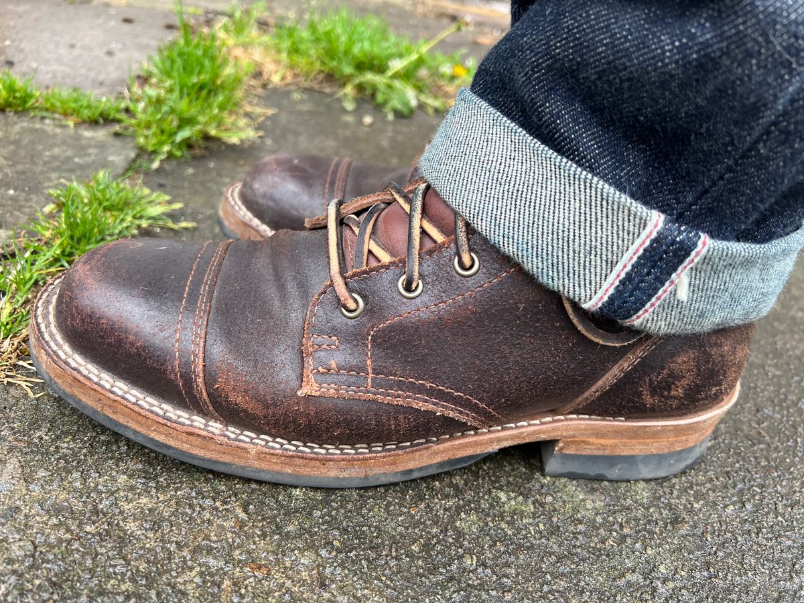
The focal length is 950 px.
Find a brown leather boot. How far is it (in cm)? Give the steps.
Location: (368, 354)
Edge pixels: (35, 325), (735, 388)
Size in pixels = sqrt((735 - 35)**2 + (388 - 325)**2) = 703 px
Physical size ~ 29.3 cm
Distance = focal length * physical size / size in pixels = 950 * 29.3 / 703 = 39.6 cm
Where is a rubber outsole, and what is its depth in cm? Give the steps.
Location: (242, 469)
Edge pixels: (40, 375), (490, 453)
Size in pixels = sqrt((490 - 40)**2 + (453 - 375)**2) = 457 px
Physical size ~ 19.3 cm
Distance = focal length * physical size / size in pixels = 950 * 19.3 / 457 = 40.1 cm
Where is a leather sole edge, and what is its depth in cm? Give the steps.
Location: (358, 462)
Edge pixels: (49, 385), (696, 443)
Size in pixels = sqrt((696 - 49)**2 + (443 - 385)**2) = 650 px
Physical size ~ 27.7 cm
Distance = focal length * physical size / size in pixels = 950 * 27.7 / 650 = 40.5 cm
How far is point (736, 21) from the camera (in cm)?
32.3
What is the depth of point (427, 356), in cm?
39.3
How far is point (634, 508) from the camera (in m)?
0.43
